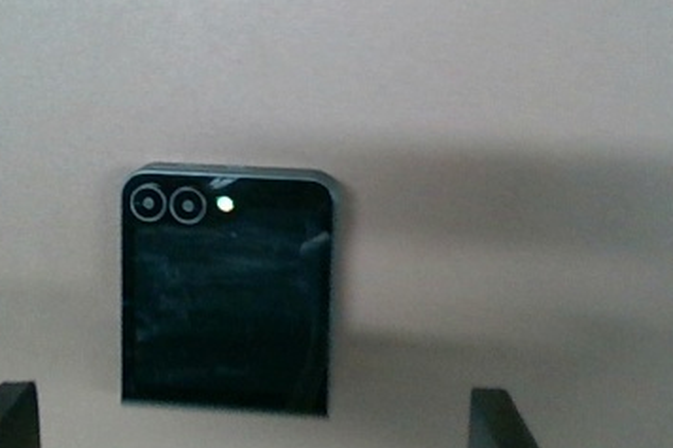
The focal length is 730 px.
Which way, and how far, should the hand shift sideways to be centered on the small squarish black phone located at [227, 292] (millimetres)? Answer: 15 mm to the left
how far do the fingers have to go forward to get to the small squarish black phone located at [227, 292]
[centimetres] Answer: 7.7 cm
